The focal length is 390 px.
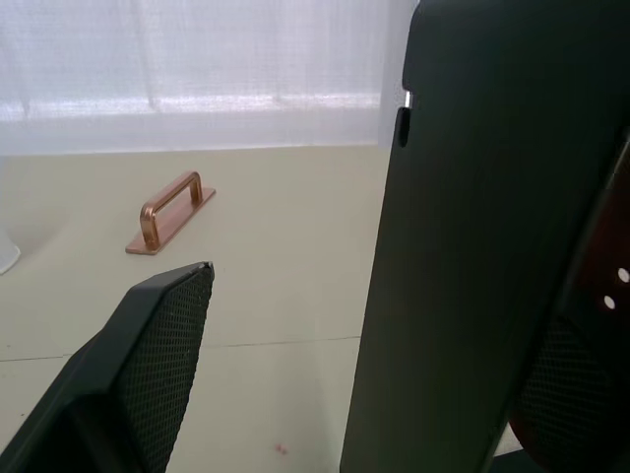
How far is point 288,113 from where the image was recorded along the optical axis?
2.169ft

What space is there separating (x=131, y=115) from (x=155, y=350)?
26.47 inches

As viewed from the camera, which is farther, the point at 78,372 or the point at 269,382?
the point at 269,382

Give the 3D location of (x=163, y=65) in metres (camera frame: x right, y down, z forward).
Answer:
(-0.235, -0.270, 0.603)

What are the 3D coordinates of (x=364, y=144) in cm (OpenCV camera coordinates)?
(7.6, -13.9, 57.8)

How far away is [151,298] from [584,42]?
2.83 inches

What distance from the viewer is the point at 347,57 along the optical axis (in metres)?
0.627

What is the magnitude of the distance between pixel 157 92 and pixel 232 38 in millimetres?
149

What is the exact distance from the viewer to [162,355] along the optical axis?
0.220 feet

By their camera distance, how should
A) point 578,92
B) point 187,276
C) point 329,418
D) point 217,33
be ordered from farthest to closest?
point 217,33
point 329,418
point 187,276
point 578,92

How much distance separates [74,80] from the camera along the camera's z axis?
0.602m

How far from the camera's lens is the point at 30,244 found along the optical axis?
1.119 ft

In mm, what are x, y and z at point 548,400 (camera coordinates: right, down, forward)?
(42, 29, 68)

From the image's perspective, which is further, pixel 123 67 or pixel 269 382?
pixel 123 67

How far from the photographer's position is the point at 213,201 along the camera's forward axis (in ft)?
1.349

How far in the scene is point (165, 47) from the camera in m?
0.589

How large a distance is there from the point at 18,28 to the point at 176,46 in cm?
22.2

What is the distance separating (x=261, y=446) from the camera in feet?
0.578

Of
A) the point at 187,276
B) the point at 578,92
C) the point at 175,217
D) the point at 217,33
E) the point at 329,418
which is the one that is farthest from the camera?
the point at 217,33

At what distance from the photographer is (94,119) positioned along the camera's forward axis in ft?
2.081

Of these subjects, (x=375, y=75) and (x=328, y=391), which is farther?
(x=375, y=75)

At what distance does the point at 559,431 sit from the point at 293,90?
2.118ft

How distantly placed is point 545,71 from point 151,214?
0.336 metres
